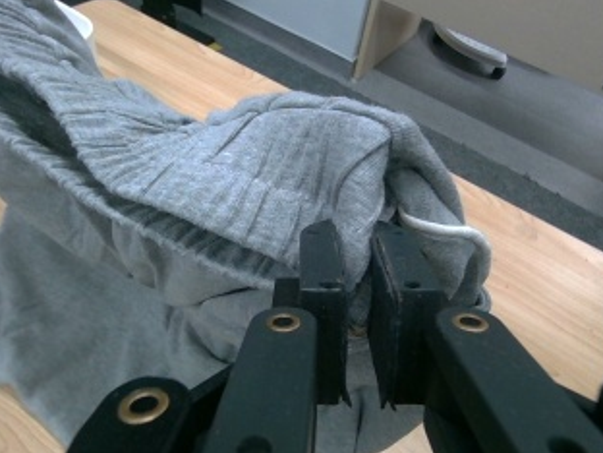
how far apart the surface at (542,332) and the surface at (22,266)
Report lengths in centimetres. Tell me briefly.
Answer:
Close to 44.5 centimetres.
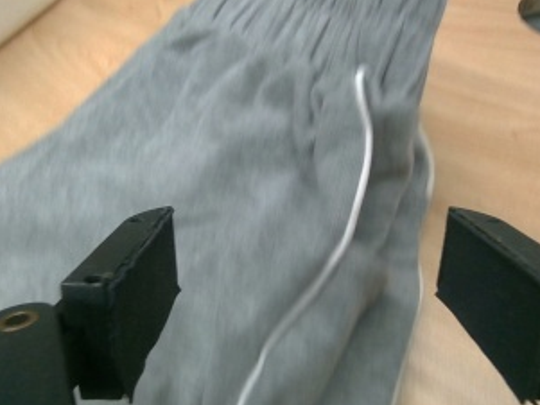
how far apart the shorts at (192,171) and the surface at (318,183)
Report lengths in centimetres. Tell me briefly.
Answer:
Close to 6.0 centimetres.
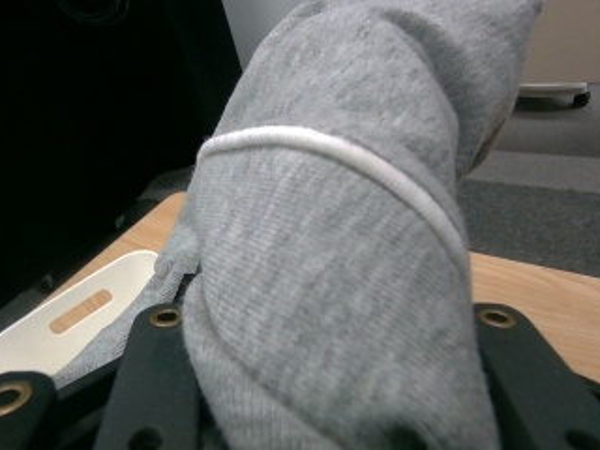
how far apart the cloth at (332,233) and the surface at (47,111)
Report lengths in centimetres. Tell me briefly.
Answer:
Close to 149.6 centimetres.
